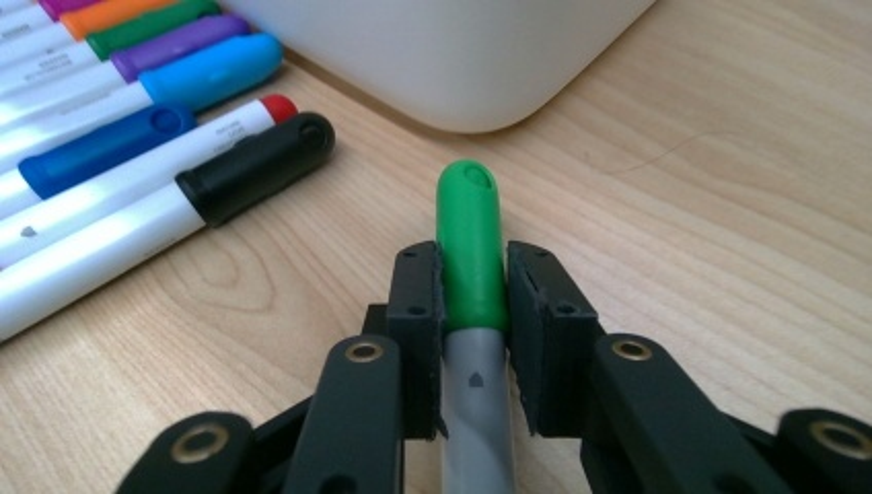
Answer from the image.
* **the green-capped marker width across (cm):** 1.4
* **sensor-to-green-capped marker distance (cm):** 9.8
